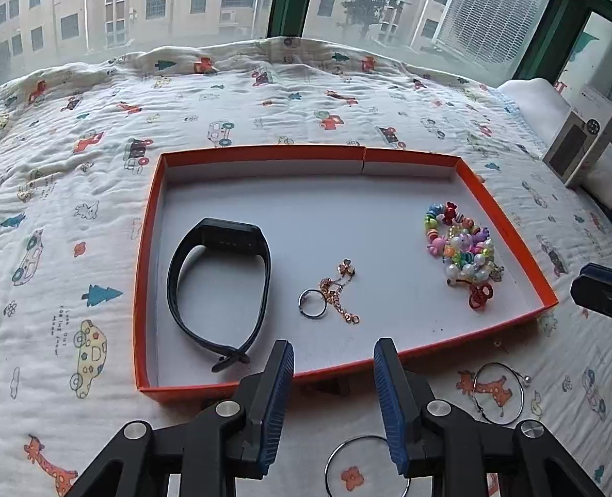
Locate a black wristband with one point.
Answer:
(217, 283)

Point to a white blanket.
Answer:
(49, 268)

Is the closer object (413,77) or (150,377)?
(150,377)

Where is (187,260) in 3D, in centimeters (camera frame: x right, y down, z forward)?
(-8.3, 0.7, 21.0)

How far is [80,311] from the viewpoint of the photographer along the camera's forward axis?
173 millimetres

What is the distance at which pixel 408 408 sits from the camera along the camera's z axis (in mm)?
73

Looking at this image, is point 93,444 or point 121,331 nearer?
point 93,444

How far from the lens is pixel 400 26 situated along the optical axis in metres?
0.468

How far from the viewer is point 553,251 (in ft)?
0.921

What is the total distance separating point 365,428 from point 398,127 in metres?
0.356

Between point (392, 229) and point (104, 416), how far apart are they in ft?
0.821

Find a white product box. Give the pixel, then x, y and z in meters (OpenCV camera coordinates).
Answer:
[583,139], at (0.435, -0.185, 0.337)

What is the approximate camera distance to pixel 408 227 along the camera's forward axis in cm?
26.1

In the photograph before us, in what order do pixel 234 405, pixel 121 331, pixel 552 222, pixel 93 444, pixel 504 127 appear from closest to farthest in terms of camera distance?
pixel 234 405 → pixel 93 444 → pixel 121 331 → pixel 552 222 → pixel 504 127

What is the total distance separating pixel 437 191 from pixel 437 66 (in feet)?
1.432

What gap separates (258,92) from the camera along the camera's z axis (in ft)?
1.231

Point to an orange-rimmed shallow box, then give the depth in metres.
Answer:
(150, 237), 0.196 metres

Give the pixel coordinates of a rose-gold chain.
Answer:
(335, 288)

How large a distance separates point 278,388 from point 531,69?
0.873m

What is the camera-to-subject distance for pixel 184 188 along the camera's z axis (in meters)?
0.254

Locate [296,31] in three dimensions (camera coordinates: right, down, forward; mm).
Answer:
(-23, -342, 415)

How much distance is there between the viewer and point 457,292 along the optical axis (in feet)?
0.738

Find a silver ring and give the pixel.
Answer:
[311,304]
